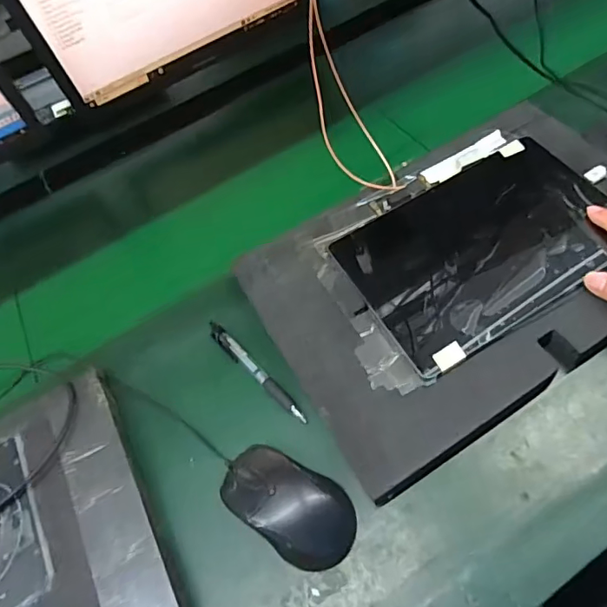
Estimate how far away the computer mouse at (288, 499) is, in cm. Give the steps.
Edge pixels: (238, 455), (348, 554)
Actual span across the line of sight ≈ 11.6 cm
Span in pixels = √((348 − 238)² + (554 − 455)²) = 148 px
Focal length ≈ 520 px
Distance from the camera = focal length × actual span / span in pixels = 520 × 11.6 / 148 = 40.8 cm
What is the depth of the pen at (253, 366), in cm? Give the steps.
Edge pixels: (209, 324), (307, 422)
Actual span across the line of sight ≈ 12.9 cm
Span in pixels = √((307 − 209)² + (422 − 324)²) = 139 px
Distance from the camera = focal length × actual span / span in pixels = 520 × 12.9 / 139 = 48.3 cm
